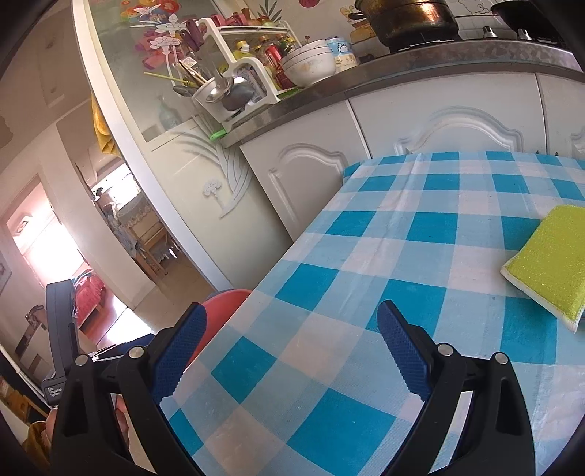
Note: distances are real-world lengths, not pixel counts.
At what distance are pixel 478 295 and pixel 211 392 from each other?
0.253 m

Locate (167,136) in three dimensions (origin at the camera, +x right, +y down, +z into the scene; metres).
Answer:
(-0.402, -0.336, 0.576)

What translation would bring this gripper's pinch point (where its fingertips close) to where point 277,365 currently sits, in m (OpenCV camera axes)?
(-0.015, 0.069, 0.044)

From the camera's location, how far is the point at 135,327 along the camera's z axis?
1670mm

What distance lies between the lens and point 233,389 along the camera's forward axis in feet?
0.549

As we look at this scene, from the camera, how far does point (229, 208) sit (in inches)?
29.82

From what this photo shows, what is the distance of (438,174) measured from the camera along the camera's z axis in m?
0.290

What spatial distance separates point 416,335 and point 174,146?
0.758 meters

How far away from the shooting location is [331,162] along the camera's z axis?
52.5cm

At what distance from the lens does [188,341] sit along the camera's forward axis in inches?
3.43

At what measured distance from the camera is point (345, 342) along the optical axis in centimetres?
16.6

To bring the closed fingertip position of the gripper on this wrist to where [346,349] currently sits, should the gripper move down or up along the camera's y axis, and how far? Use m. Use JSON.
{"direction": "down", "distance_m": 0.047}

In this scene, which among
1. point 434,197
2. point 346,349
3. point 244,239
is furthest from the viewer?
point 244,239

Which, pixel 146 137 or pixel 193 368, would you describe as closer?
pixel 193 368

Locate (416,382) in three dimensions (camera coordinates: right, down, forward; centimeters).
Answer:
(4.7, 5.3, 6.4)

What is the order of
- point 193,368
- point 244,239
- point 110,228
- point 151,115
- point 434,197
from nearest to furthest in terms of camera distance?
point 193,368 → point 434,197 → point 151,115 → point 244,239 → point 110,228

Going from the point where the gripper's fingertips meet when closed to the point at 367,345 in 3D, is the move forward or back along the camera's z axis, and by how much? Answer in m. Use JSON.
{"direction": "forward", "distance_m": 0.025}

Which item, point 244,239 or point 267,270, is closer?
point 244,239

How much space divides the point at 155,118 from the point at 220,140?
242 mm

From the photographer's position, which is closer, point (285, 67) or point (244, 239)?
point (285, 67)

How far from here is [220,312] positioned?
0.456 m

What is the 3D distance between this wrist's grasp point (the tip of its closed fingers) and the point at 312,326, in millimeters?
76

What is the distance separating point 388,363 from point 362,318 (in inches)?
1.92

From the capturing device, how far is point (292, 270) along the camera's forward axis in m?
0.270

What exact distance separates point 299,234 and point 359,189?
17.86 inches

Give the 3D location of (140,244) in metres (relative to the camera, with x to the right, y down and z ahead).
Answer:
(-1.702, 0.021, 2.076)

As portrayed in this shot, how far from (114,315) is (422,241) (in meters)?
3.271
